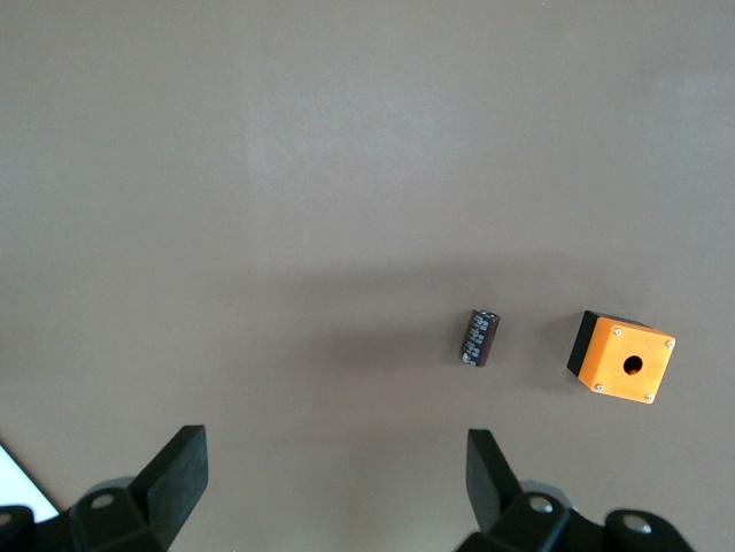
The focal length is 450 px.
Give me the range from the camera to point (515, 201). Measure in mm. Around 500mm
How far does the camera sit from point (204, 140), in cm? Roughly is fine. Around 49cm
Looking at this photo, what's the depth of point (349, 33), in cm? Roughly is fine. Around 47cm
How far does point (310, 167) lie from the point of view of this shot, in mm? Around 494mm
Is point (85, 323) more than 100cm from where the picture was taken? Nope
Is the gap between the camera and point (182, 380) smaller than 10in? Nope
